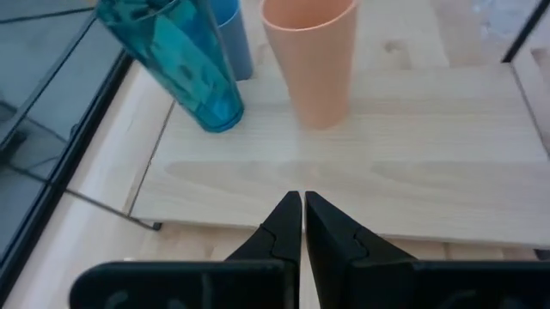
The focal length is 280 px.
[request] Give me the range from the camera to pixel (337, 171). [cm] Roughly is fine. Tell me briefly.
[reply] I'd say 28 centimetres.
[request] From the camera's point of view, how much farther is pixel (58, 222) than pixel (269, 15), in cm? Roughly is fine. Tell me briefly.
[reply] That's about 15 centimetres.
[request] In this picture, how far from the camera is pixel (372, 221), in cm? Roughly is fine. Tell me briefly.
[reply] Pixel (372, 221) sits about 24 centimetres away.
[request] please estimate depth for pixel (352, 194)
[cm] Roughly is fine. Tell me briefly.
[reply] Roughly 26 centimetres.
[request] Looking at this photo, what's the depth of pixel (145, 226), in cm? Roughly is fine. Tell me briefly.
[reply] About 34 centimetres.
